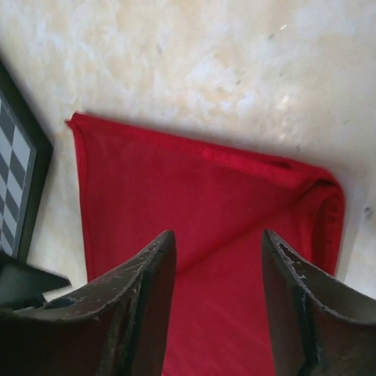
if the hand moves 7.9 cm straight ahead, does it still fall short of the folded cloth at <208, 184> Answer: No
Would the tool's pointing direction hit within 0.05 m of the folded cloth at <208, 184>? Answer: Yes
